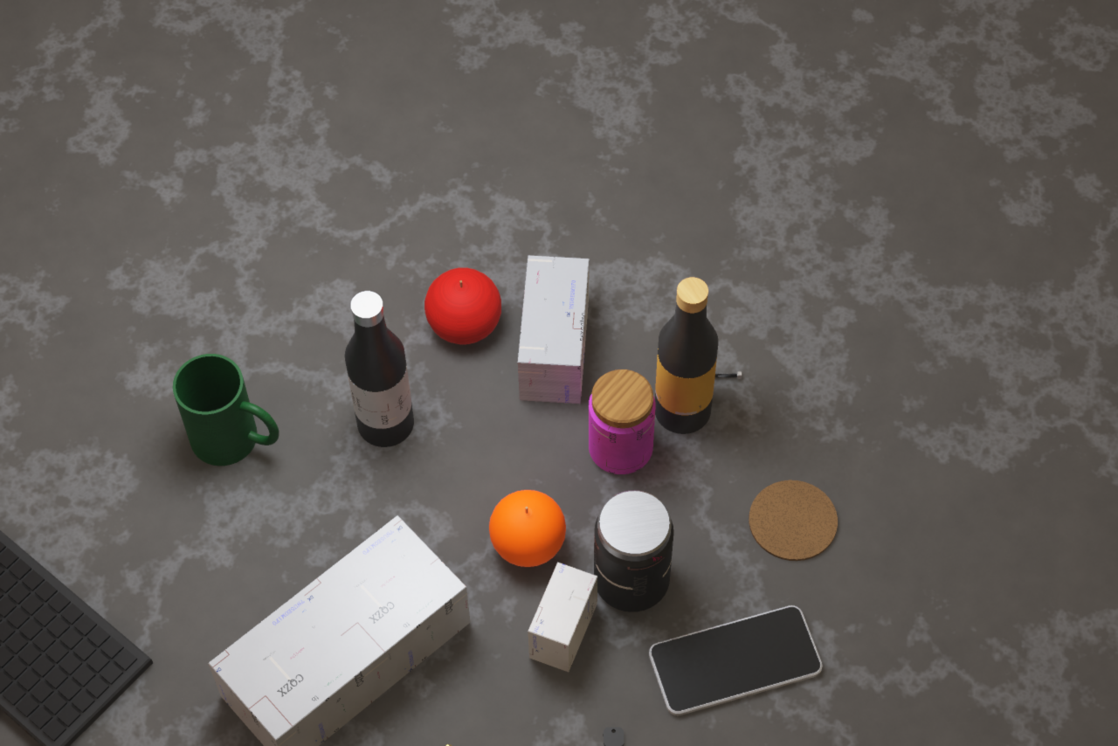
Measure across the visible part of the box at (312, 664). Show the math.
True span ≈ 24.2 cm
Opposite edges: (242, 721), (441, 562)
Apparent span = sqrt((441 - 242)^2 + (721 - 562)^2) = 255 px
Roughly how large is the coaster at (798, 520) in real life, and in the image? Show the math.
True span ≈ 9.0 cm
Opposite edges: (748, 520), (837, 520)
Apparent span = 837 - 748 = 89 px
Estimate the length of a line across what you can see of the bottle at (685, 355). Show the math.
True span ≈ 5.8 cm
Opposite edges: (658, 353), (716, 358)
Apparent span = sqrt((716 - 658)^2 + (358 - 353)^2) = 58 px
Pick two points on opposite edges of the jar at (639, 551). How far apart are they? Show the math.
True span ≈ 7.4 cm
Opposite edges: (594, 547), (671, 554)
Apparent span = sqrt((671 - 594)^2 + (554 - 547)^2) = 77 px
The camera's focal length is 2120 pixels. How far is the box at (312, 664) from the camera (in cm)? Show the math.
Distance from the camera = focal length * true span / apparent span = 2120 * 24.2 / 255 = 201.2 cm
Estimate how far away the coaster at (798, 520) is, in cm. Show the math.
Distance from the camera = focal length * true span / apparent span = 2120 * 9.0 / 89 = 214.4 cm
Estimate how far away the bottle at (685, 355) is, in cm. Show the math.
Distance from the camera = focal length * true span / apparent span = 2120 * 5.8 / 58 = 212.0 cm
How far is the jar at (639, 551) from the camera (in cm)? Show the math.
Distance from the camera = focal length * true span / apparent span = 2120 * 7.4 / 77 = 203.7 cm
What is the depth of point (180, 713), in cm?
207.1
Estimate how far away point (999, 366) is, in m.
2.263
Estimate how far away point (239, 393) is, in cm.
212.8
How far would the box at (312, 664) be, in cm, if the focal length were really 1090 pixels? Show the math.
Distance from the camera = focal length * true span / apparent span = 1090 * 24.2 / 255 = 103.4 cm
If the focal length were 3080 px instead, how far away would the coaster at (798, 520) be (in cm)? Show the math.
Distance from the camera = focal length * true span / apparent span = 3080 * 9.0 / 89 = 311.5 cm
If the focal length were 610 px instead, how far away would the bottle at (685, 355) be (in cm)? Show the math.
Distance from the camera = focal length * true span / apparent span = 610 * 5.8 / 58 = 61.0 cm
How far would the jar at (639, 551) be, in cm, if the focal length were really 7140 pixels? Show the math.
Distance from the camera = focal length * true span / apparent span = 7140 * 7.4 / 77 = 686.2 cm
